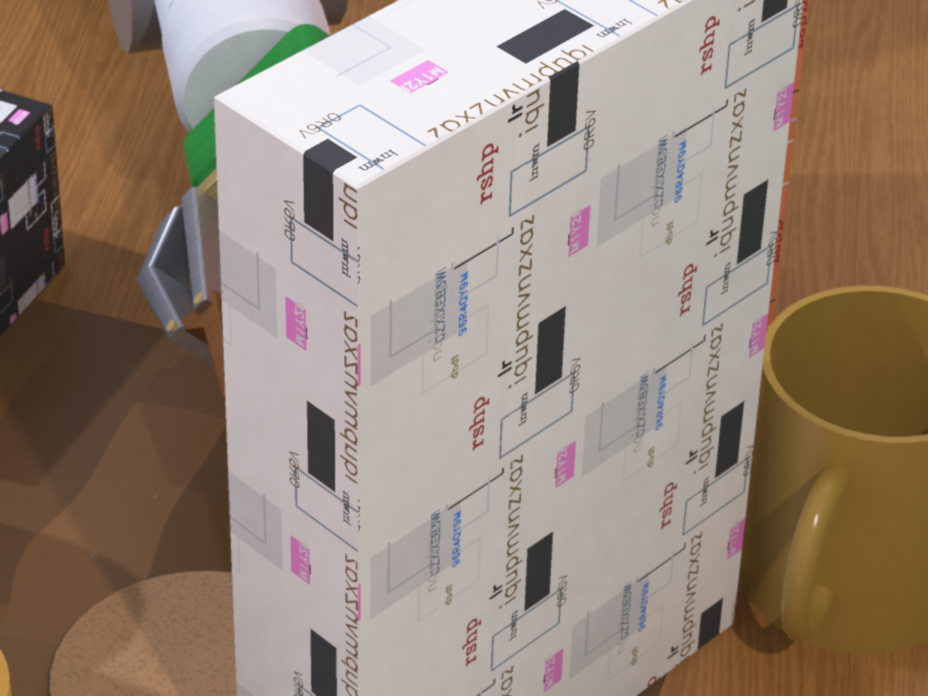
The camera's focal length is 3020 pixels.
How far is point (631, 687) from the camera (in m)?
1.046
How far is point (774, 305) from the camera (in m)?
1.168
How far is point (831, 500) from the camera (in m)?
1.007
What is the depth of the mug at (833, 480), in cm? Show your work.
True size: about 12.8 cm
Edge pixels: (833, 289), (833, 650)
Size in pixels = 650 - 289 = 361 px
Distance = focal length * true size / size in pixels = 3020 * 12.8 / 361 = 107.1 cm
